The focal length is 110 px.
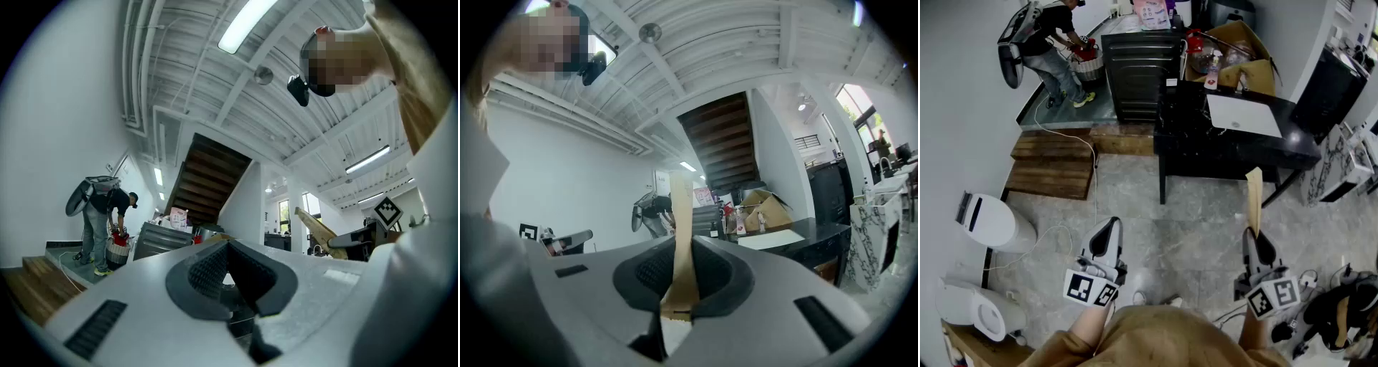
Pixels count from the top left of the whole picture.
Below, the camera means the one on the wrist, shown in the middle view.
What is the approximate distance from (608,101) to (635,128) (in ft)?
2.606

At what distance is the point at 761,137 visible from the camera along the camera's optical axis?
70.97 inches

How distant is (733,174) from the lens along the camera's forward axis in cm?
279.7

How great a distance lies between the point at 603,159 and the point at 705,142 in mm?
2142

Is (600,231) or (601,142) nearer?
(600,231)

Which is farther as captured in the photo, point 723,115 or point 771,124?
point 723,115

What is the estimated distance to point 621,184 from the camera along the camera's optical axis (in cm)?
212.2

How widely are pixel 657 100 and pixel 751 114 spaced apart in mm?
1735

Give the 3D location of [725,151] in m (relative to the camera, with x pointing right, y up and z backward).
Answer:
(0.902, 0.728, -2.435)

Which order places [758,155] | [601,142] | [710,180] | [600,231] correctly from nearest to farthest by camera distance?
[600,231]
[601,142]
[758,155]
[710,180]

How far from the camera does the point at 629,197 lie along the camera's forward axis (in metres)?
2.200

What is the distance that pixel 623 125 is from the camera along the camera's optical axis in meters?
1.930

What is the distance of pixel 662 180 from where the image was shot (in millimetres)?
3374

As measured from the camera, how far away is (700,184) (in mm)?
4880

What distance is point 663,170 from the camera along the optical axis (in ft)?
11.739

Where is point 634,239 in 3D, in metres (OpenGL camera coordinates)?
(-1.115, -1.199, -2.010)

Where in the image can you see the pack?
(680, 230)

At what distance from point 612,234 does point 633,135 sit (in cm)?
204.9
